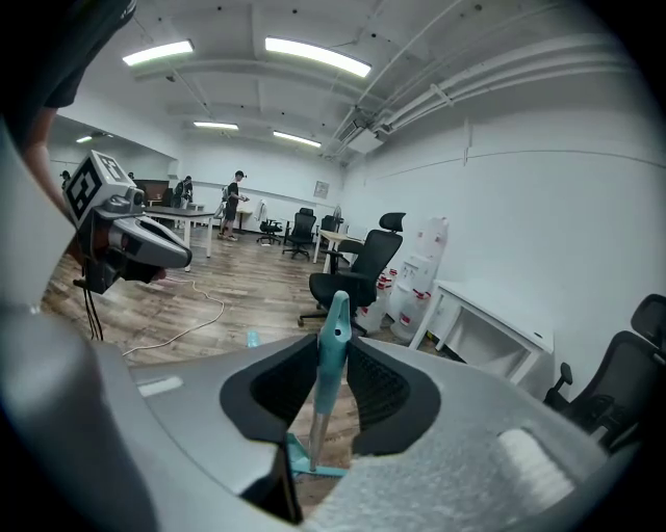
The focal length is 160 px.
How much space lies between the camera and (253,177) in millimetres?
4188

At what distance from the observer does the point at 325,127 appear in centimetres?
313.9

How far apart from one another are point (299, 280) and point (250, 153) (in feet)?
14.552

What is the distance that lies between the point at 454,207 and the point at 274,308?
88.18 inches

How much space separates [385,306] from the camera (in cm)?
150.0

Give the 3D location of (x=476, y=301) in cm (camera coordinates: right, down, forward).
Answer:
(88.1, 23.8, 75.4)

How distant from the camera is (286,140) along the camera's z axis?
387.9cm

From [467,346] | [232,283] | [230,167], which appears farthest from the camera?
[230,167]

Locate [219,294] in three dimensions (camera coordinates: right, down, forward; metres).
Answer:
(-1.225, 0.338, 1.460)

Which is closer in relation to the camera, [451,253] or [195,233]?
[451,253]

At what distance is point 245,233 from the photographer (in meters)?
4.554

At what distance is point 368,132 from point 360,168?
4.775 ft

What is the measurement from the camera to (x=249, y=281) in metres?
1.932

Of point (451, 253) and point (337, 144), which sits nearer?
point (451, 253)

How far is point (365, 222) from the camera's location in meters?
3.290

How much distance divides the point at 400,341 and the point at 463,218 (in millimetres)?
1439

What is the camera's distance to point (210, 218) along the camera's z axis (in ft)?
6.777
